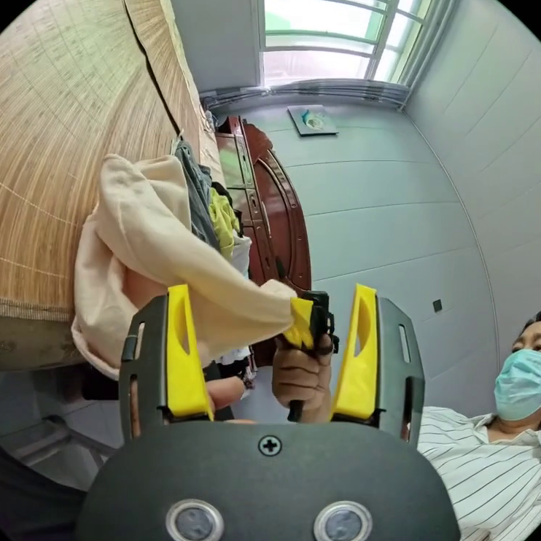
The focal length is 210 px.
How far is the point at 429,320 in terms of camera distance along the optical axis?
1787 mm

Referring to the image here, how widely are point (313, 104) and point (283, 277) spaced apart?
265.8 cm

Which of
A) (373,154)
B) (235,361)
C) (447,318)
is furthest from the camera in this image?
(373,154)

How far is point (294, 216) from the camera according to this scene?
6.283 ft

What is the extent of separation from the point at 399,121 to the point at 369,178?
67.39 inches

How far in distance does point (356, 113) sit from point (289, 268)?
2.724 metres

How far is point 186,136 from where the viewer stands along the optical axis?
3.106 feet

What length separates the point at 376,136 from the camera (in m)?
2.350

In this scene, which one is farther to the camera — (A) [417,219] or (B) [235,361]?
(A) [417,219]

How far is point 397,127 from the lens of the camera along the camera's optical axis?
2438mm

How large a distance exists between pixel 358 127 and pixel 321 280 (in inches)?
91.40

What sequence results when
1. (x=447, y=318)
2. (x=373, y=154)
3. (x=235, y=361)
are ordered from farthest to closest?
(x=373, y=154)
(x=447, y=318)
(x=235, y=361)

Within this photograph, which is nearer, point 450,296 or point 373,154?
point 450,296

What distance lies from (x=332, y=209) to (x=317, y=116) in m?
1.540

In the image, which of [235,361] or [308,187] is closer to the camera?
[235,361]

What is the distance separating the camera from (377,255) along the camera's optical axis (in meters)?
1.944

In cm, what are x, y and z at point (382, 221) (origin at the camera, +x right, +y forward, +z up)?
(121.8, 203.3, 55.3)

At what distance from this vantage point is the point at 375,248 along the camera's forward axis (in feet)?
6.428

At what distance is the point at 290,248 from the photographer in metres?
1.819

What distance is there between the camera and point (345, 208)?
2061mm

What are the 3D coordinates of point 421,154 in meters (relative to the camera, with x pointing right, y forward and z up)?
(2.229, 2.321, 1.768)

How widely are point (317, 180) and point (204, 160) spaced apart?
1260 millimetres

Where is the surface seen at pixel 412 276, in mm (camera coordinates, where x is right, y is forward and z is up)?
(1513, 1895, -42)
